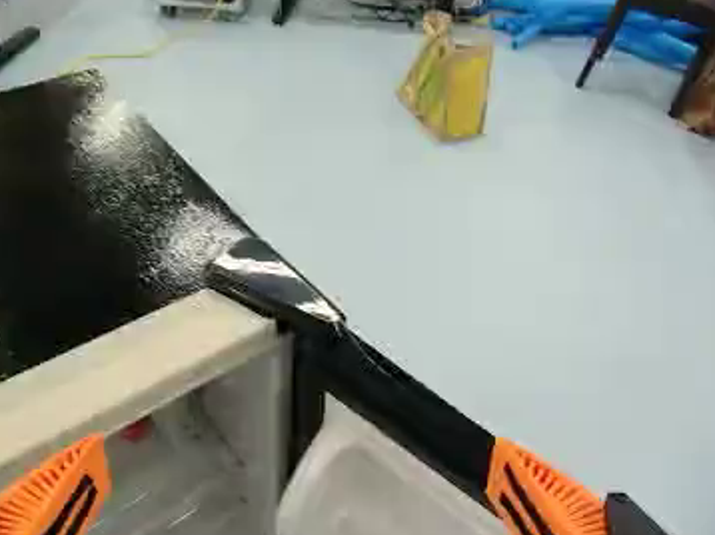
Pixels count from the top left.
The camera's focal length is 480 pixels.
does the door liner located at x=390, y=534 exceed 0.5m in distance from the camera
No

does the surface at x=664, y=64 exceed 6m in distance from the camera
No

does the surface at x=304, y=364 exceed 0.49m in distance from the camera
No

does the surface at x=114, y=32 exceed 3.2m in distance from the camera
No

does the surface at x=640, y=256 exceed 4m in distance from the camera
No

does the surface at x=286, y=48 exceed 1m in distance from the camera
Yes

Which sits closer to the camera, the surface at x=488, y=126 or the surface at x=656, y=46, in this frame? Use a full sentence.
Of the surface at x=488, y=126 and the surface at x=656, y=46, the camera is closer to the surface at x=488, y=126.

